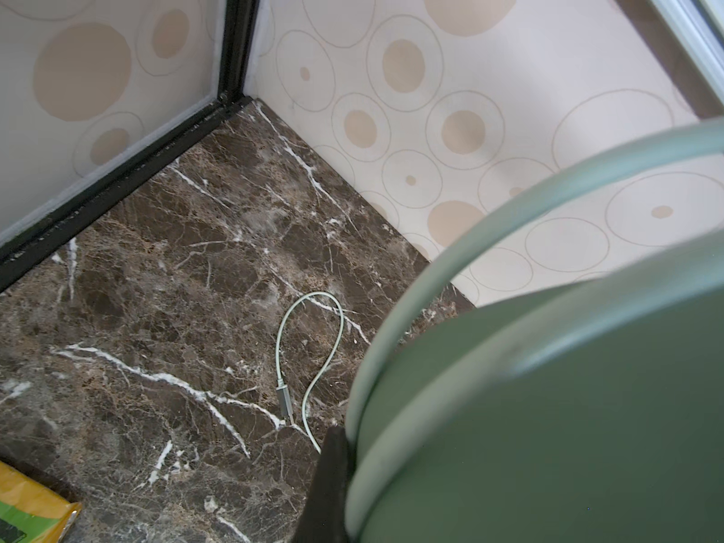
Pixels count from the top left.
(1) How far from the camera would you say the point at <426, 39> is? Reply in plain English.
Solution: About 14.1 inches.
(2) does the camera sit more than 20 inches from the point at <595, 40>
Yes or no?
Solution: no
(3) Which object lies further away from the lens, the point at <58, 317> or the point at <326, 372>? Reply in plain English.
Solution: The more distant is the point at <326, 372>.
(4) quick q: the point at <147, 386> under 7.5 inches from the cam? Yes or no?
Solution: no
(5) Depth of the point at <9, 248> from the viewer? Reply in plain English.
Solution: The camera is 13.3 inches from the point at <9, 248>.
